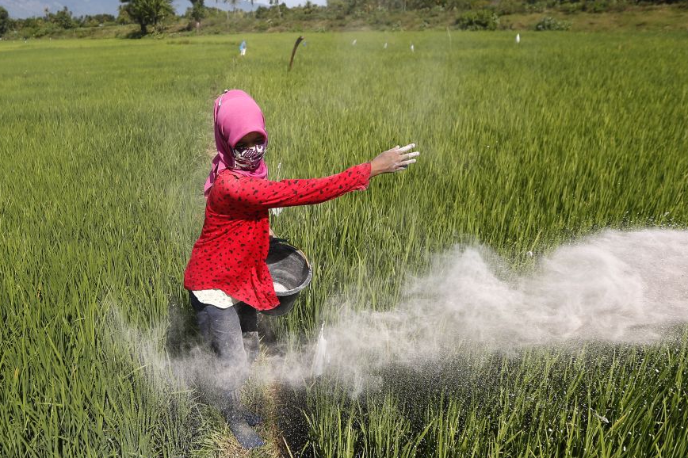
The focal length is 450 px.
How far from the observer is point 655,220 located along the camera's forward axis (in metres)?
2.60

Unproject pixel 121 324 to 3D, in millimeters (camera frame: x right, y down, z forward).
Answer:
(-885, 377, 1761)

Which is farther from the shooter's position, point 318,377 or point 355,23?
point 355,23

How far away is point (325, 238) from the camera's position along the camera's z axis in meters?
2.52

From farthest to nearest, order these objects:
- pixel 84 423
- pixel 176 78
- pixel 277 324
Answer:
pixel 176 78, pixel 277 324, pixel 84 423

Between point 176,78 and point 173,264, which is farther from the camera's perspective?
point 176,78

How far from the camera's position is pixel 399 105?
5467 mm

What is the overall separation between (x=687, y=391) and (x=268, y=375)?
146 centimetres

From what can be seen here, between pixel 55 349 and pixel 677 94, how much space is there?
6.75m

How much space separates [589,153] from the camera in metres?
3.54

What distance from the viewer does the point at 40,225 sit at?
2418mm

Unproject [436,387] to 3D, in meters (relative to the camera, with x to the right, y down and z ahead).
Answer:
(0.32, 0.55, 1.64)

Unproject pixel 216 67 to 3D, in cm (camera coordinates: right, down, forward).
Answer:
(-316, -399, 1076)

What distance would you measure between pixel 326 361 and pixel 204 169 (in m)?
2.69

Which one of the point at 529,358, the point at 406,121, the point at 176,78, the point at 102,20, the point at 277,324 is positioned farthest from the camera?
the point at 102,20

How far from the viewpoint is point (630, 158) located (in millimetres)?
3402

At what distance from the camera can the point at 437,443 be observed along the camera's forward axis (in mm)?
1344

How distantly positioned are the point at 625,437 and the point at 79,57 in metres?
19.2

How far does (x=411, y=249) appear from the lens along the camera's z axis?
244 cm

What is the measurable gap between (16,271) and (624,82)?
7.57m

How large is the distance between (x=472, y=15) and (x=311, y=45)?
698 inches

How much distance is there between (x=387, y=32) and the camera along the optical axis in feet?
88.5

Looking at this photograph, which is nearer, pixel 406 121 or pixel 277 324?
pixel 277 324
